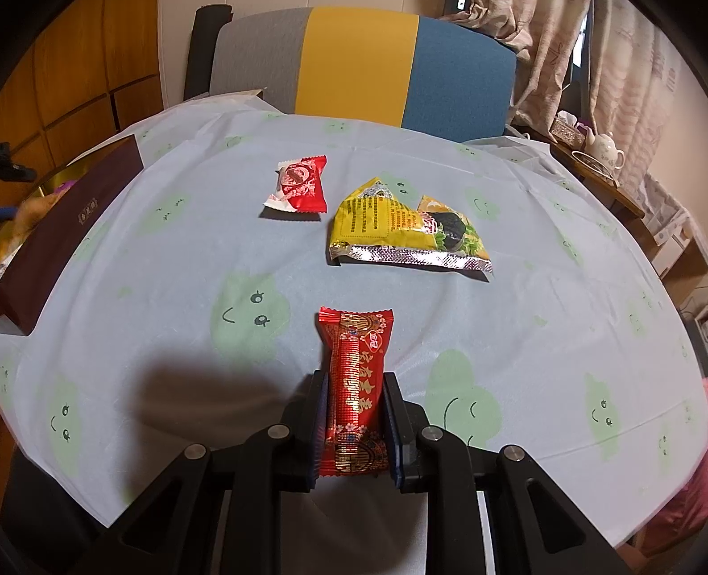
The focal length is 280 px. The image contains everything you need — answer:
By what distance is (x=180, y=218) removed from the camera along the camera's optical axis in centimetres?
18.8

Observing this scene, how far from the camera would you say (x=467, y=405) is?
0.12m

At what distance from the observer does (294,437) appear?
72 millimetres

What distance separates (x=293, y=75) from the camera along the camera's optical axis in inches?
28.66

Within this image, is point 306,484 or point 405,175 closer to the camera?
point 306,484

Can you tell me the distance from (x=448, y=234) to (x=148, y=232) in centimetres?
22.9

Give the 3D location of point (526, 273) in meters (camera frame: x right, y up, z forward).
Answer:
(0.145, 0.014, 0.200)

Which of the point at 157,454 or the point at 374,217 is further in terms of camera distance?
the point at 374,217

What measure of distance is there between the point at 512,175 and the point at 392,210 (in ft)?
1.06

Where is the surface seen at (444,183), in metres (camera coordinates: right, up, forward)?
(0.102, 0.120, 0.286)

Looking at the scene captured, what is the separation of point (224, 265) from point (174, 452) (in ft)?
0.37

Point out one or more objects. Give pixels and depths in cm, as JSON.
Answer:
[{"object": "long red foil-wrapped bar", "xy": [357, 380], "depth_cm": 10.4}, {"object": "table", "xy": [510, 309], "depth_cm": 16.9}]

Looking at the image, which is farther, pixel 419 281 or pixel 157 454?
pixel 419 281

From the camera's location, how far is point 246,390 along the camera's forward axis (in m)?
0.11

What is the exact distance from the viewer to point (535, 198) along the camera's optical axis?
318mm

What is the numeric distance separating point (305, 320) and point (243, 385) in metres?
0.05

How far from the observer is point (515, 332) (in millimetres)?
156

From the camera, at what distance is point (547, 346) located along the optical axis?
151 millimetres
